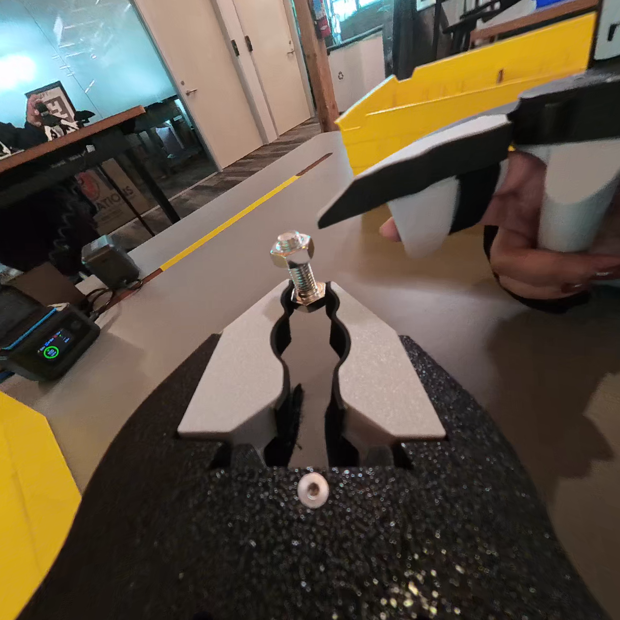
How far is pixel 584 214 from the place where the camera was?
114 millimetres

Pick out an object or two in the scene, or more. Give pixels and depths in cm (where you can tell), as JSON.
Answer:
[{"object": "yellow bin", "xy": [436, 110], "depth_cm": 24.1}, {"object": "silver bolt", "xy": [295, 256], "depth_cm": 10.7}, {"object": "table", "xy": [419, 335]}, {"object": "lit screen", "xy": [46, 345], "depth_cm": 27.5}]

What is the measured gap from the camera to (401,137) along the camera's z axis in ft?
0.892

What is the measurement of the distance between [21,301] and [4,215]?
4.486 feet

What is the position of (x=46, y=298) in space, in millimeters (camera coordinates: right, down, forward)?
(-399, -17, 395)

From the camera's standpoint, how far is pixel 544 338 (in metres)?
0.164

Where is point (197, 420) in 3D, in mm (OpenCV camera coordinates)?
(-28, 28, 66)

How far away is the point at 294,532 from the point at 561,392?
0.171m

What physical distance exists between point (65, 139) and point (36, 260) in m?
0.565

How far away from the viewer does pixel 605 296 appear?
17.2cm

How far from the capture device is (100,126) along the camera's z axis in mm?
1185

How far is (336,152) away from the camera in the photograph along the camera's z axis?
57.0 cm

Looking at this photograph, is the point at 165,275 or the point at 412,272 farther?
the point at 165,275

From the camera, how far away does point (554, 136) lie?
0.376 feet

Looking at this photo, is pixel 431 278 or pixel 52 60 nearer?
pixel 431 278

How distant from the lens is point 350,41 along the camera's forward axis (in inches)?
134.85

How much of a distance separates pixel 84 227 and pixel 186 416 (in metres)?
1.731

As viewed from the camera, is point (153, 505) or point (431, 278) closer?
point (153, 505)
